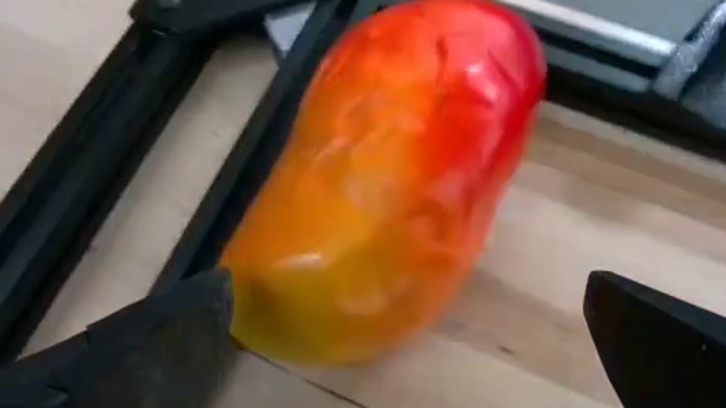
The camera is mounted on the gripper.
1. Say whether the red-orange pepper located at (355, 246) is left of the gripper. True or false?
True.
